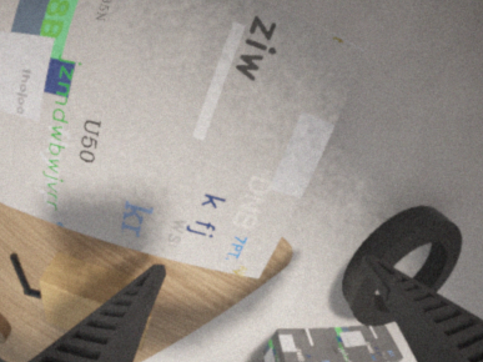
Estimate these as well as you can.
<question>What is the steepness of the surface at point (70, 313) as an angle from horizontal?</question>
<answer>About 0 degrees</answer>
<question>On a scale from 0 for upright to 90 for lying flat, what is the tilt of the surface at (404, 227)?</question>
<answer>About 1 degree</answer>
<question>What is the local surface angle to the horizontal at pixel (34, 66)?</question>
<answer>About 0 degrees</answer>
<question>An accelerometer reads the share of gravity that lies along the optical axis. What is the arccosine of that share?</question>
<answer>About 25 degrees</answer>
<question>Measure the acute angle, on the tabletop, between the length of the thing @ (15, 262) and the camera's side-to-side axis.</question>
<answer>About 82 degrees</answer>
